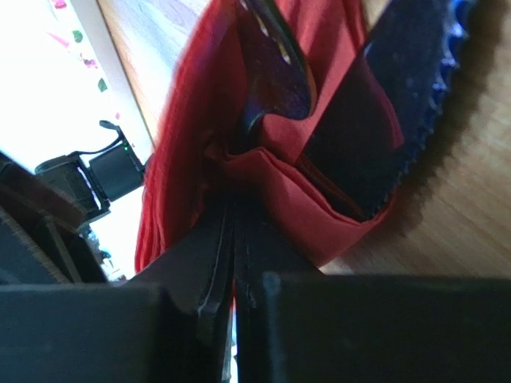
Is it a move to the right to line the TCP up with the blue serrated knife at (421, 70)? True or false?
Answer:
True
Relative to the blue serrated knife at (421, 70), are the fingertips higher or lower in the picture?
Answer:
Lower
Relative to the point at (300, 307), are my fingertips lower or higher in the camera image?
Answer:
Higher
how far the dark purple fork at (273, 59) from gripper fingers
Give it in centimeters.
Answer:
About 7.3 centimeters
